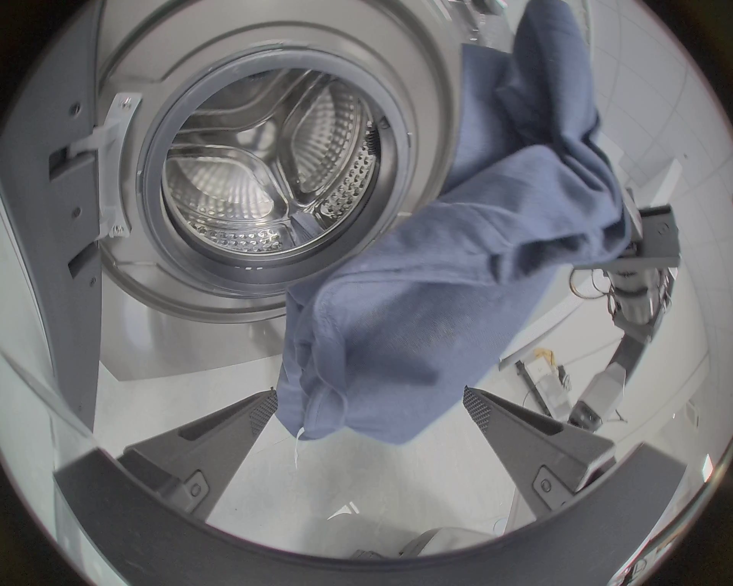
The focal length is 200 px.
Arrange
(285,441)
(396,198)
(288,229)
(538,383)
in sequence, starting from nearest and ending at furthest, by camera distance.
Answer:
1. (396,198)
2. (285,441)
3. (288,229)
4. (538,383)

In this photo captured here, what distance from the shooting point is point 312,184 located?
496 mm

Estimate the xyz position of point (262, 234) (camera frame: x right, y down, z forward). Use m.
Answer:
(-0.284, -0.158, 0.486)

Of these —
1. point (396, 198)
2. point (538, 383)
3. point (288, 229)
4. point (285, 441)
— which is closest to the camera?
point (396, 198)

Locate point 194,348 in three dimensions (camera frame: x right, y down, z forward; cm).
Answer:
(-32.7, 10.5, 29.3)

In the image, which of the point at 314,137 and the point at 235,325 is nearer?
the point at 235,325

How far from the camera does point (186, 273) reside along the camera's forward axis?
19.0cm

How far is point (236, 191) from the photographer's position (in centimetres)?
38.4

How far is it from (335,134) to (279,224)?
11.25 inches

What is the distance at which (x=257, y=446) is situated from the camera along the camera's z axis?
1.166ft

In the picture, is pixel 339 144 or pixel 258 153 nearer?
pixel 258 153

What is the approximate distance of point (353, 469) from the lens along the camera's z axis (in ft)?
1.450

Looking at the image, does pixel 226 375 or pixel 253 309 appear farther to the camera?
pixel 226 375

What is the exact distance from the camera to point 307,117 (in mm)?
331

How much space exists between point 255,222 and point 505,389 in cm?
222.8

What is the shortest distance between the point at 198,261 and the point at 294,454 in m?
0.486

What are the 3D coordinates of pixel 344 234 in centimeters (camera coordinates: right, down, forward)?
(-4.2, -10.8, 35.9)

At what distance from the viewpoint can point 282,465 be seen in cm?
35.7

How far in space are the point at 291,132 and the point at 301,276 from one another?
0.324 meters

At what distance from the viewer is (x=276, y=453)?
36.9 cm

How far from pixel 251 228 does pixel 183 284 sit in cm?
31.7

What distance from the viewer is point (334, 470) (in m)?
0.415

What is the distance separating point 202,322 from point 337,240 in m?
0.275
